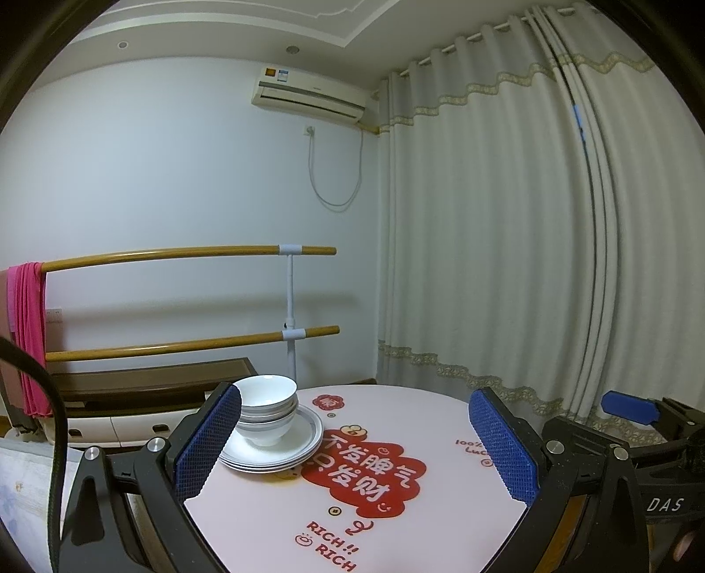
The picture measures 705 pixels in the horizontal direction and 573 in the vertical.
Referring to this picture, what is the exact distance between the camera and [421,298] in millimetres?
1639

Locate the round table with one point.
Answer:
[440, 410]

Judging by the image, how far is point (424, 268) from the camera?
5.247 ft

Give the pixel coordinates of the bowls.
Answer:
(265, 408)

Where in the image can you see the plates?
(304, 440)

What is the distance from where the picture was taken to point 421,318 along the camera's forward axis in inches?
65.53
